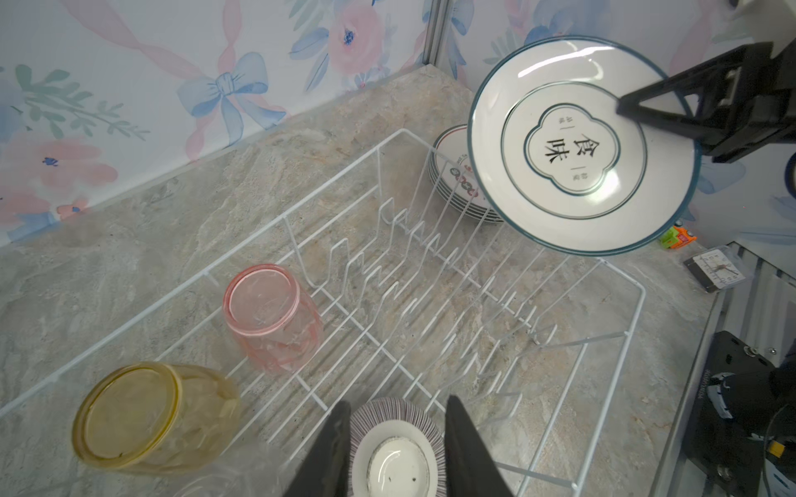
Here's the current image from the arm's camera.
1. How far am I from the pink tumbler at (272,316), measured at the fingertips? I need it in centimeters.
17.1
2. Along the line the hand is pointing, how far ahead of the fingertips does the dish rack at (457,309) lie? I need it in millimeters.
245
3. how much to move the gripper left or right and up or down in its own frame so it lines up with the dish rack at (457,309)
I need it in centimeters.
right 9.2, down 14.4
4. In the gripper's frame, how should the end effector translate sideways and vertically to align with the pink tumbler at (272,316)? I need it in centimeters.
left 9.8, down 6.0
